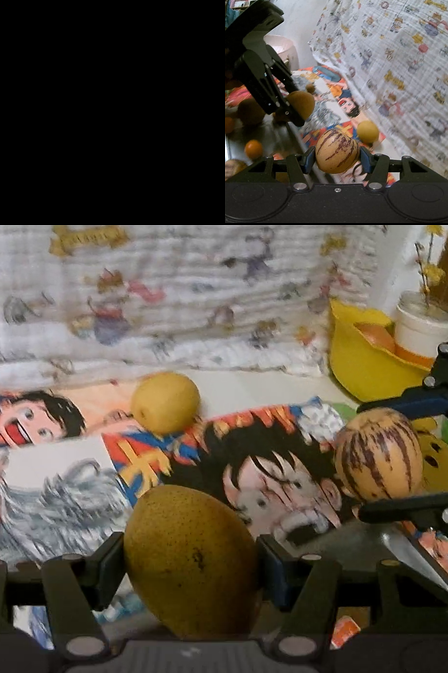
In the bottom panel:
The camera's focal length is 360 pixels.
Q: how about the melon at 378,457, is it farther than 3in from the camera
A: Yes
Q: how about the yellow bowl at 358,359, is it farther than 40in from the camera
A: No
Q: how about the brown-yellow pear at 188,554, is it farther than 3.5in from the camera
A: Yes
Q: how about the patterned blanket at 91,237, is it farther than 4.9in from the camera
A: Yes
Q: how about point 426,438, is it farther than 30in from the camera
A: No
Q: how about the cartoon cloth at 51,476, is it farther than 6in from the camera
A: Yes
